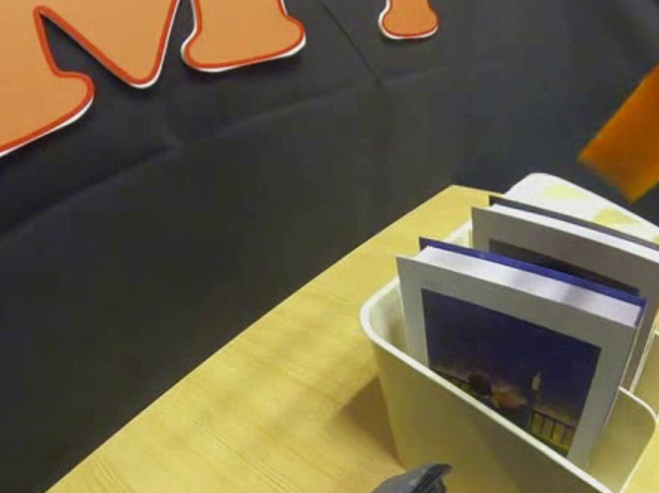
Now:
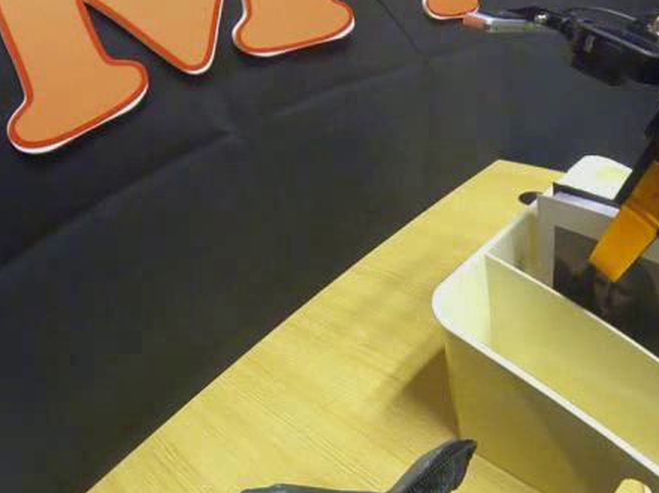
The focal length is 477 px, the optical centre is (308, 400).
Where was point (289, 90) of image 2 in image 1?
[236, 106]
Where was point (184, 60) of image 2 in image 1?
[131, 74]
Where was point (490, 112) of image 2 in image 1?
[444, 136]
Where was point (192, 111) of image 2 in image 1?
[137, 124]
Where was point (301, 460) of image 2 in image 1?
[237, 482]
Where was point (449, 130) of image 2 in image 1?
[400, 152]
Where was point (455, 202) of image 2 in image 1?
[405, 227]
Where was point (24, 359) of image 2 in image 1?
out of view
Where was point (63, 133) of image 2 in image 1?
[7, 143]
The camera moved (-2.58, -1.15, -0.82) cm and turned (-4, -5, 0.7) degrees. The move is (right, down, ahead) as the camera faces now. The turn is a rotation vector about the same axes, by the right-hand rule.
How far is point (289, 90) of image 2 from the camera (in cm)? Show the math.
In image 1: (236, 106)
Lens distortion: too large to triangulate
Estimated depth: about 40.3 cm
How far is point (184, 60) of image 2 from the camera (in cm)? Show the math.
In image 1: (131, 74)
Lens distortion: too large to triangulate
Estimated depth: about 31.0 cm
